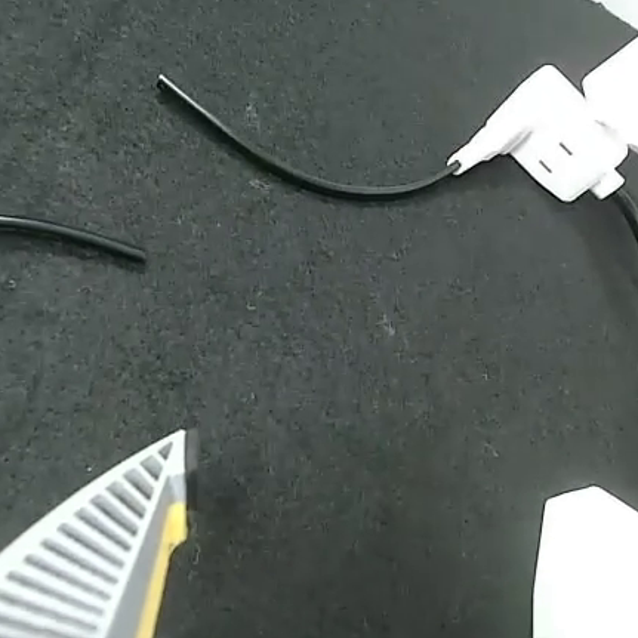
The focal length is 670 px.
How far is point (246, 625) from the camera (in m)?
0.164
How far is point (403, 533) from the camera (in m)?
0.190
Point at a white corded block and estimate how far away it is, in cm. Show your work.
Pixel: (544, 126)
Endpoints: (497, 111), (582, 193)
Size in pixels = √((582 − 497)² + (193 − 111)²) = 118 px
Actual size ≈ 4.8 cm
Distance from the camera = focal length × actual size / size in pixels = 670 × 4.8 / 118 = 27.3 cm
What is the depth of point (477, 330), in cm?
23.3
